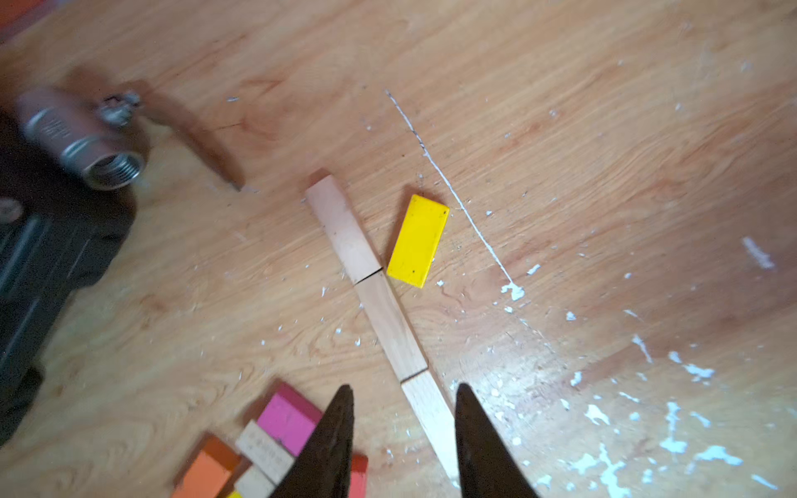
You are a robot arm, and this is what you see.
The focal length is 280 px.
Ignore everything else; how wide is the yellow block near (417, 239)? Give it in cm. Probably around 2.9 cm.
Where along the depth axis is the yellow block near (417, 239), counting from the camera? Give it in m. Roughly 0.204 m from the viewpoint.
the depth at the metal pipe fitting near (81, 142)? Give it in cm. Somewhere near 18.6 cm.
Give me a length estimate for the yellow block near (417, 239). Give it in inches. It measures roughly 2.3 in.
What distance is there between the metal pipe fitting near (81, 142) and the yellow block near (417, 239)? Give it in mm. About 235 mm.
